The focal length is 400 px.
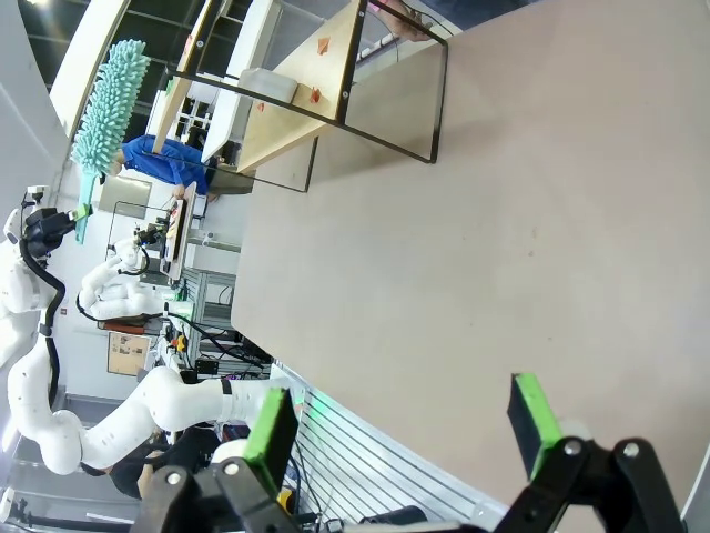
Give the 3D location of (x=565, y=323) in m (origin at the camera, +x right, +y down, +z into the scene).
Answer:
(0.203, 0.042, 0.341)

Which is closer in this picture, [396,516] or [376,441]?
[396,516]

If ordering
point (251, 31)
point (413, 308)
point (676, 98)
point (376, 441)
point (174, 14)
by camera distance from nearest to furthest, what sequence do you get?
point (676, 98) → point (413, 308) → point (376, 441) → point (251, 31) → point (174, 14)

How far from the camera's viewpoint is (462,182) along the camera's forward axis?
18.72 inches

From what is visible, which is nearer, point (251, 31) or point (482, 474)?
point (482, 474)

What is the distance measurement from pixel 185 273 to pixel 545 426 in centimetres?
253.2

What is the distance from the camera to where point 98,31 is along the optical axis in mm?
3564

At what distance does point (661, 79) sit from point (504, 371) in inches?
13.27

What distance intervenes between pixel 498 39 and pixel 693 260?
0.366m

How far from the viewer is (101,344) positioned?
4.521 meters

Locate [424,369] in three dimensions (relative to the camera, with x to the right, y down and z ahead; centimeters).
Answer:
(9.5, 11.3, 49.1)

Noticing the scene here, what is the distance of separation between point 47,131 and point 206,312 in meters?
2.835

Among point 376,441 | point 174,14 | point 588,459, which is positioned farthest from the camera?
point 174,14

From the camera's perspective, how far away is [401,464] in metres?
0.660

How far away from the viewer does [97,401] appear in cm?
450.0

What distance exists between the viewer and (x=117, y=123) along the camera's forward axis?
59.1 cm

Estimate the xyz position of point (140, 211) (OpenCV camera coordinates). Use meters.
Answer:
(-2.575, -0.828, 4.514)

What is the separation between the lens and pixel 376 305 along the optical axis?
23.28 inches

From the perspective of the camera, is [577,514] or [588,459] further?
[577,514]

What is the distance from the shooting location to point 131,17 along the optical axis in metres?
3.796

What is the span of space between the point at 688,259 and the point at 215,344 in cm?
242.5

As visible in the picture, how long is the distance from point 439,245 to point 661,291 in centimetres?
27.9

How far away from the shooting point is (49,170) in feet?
11.511
